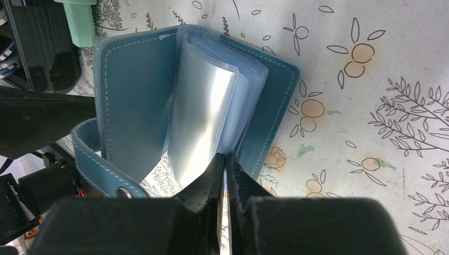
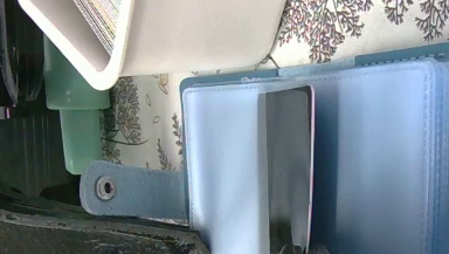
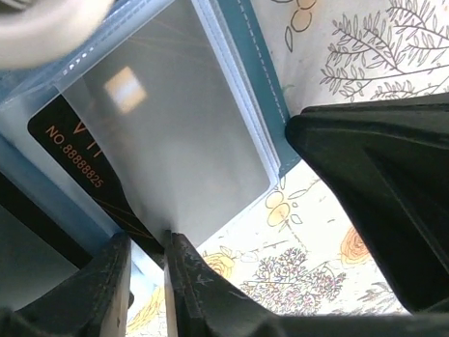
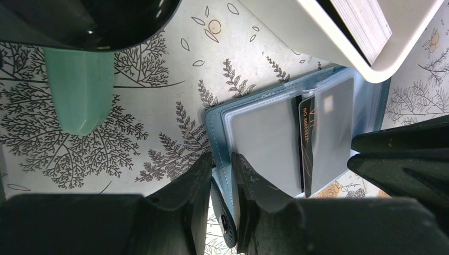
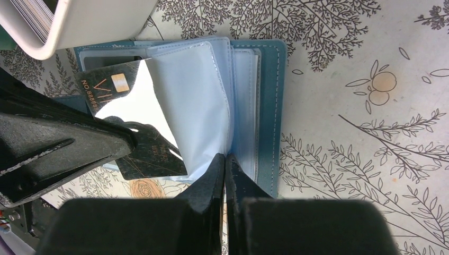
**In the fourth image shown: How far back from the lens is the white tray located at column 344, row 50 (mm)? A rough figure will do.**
about 88 millimetres

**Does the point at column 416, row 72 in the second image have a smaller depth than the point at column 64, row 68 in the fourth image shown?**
no

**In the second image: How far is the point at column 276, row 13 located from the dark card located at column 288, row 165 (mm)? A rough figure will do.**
about 53 millimetres

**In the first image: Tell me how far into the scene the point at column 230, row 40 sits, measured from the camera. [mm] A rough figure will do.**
about 141 millimetres

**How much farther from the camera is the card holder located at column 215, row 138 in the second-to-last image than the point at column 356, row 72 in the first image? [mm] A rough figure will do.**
33 millimetres

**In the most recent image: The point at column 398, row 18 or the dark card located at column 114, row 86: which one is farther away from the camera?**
the dark card located at column 114, row 86

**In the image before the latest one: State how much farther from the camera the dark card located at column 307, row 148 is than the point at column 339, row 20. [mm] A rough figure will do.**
about 81 millimetres

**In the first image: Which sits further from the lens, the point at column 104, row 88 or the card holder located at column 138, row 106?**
the card holder located at column 138, row 106

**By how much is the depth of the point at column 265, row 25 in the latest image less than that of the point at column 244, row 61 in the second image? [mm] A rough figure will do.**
62 millimetres

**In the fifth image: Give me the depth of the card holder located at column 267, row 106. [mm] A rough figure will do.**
about 133 millimetres

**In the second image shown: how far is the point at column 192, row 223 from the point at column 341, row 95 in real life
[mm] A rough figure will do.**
about 100 millimetres

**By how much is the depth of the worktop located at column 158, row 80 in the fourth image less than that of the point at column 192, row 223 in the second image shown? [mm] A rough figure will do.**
94 millimetres

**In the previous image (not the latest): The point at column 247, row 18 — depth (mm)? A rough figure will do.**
about 130 millimetres

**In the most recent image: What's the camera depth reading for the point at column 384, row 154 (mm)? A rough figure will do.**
about 120 millimetres

